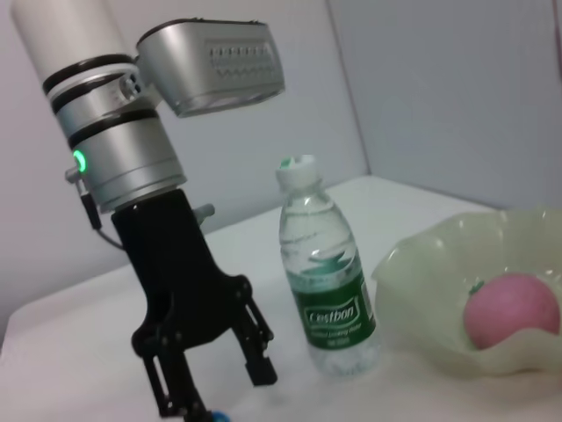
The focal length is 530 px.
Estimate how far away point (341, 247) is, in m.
0.392
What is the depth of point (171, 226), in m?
0.317
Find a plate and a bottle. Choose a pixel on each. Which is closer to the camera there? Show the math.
Plate: pixel (440, 282), depth ≈ 48.0 cm
Bottle: pixel (326, 286), depth ≈ 39.2 cm
Comparison: 39.2 < 48.0
Answer: bottle
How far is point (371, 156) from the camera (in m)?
0.884
